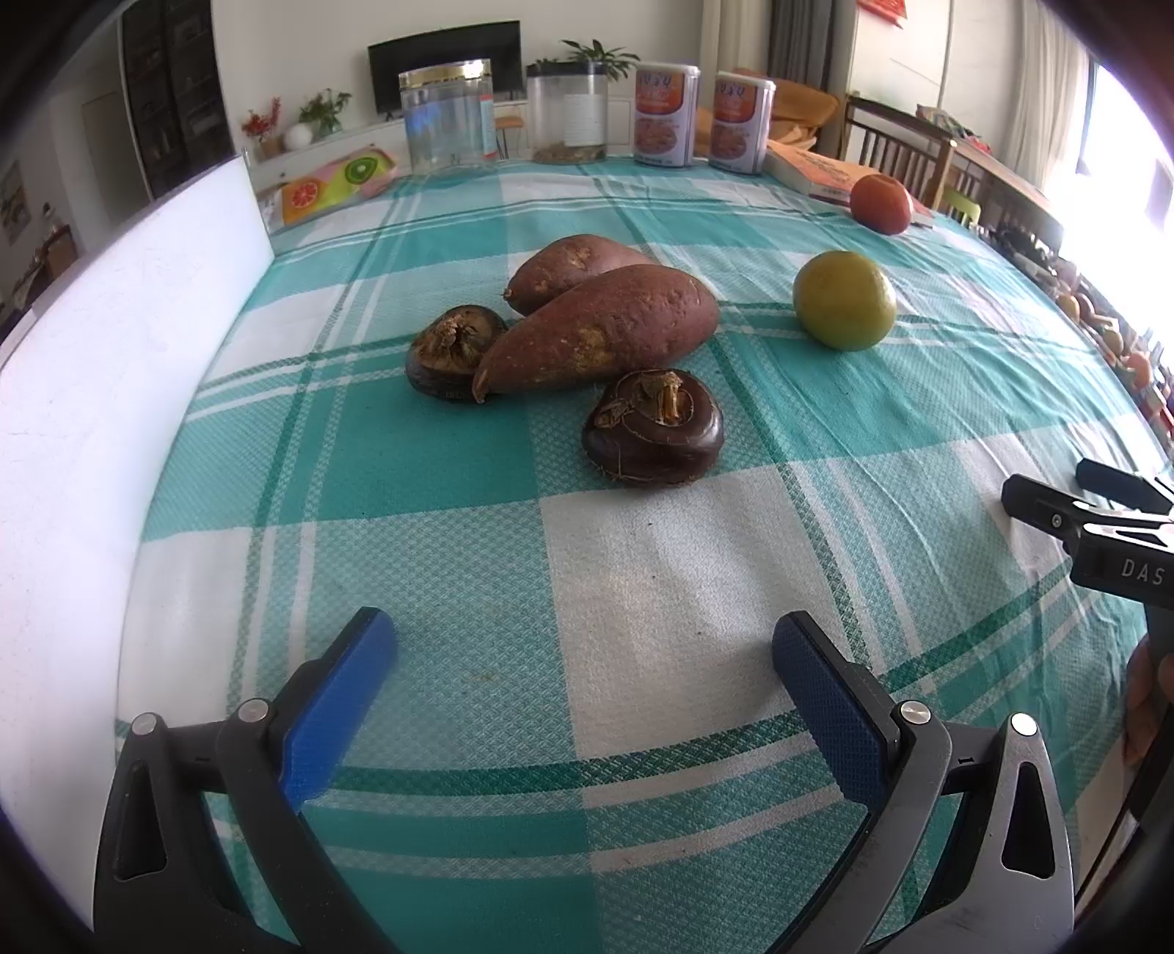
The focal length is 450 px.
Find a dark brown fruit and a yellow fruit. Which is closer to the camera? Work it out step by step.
Dark brown fruit: at (654, 428), depth ≈ 12.6 cm
Yellow fruit: at (845, 303), depth ≈ 16.0 cm
Compare the depths: 12.6 < 16.0
Closer: dark brown fruit
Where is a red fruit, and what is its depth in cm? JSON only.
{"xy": [878, 203], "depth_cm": 29.3}
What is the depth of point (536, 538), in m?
0.128
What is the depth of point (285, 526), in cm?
12.8
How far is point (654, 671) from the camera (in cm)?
10.5
